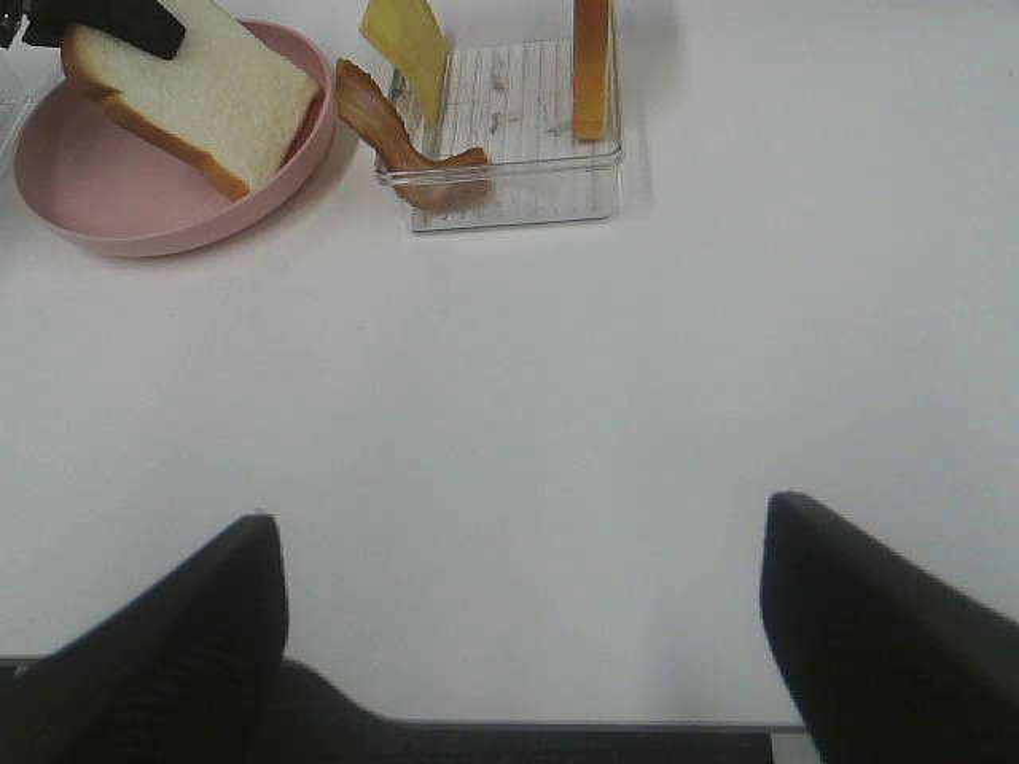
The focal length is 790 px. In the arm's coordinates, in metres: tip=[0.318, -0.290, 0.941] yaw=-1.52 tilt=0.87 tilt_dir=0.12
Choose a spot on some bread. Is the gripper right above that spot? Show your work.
Bread: at (225, 107)
Going straight down, the gripper lands at: (542, 700)
Gap right in the image: about -0.179 m
Gap up in the image: about 0.327 m
Image right, in the arm's axes = (cos(yaw), sin(yaw)) = (cos(-1.52), sin(-1.52)) = (0.051, -0.999)
Image up, in the arm's axes = (-sin(yaw), cos(yaw)) = (0.999, 0.051)
Move = gap right * image right + gap up * image up = -0.179 * (0.051, -0.999) + 0.327 * (0.999, 0.051) = (0.318, 0.195) m
Goal = tip + move = (0.318, -0.290) + (0.318, 0.195) = (0.636, -0.095) m
Distance to move = sqrt(0.318^2 + 0.195^2) = 0.373 m
Lined up (within 0.02 m)? 0.373 >= 0.02, so no
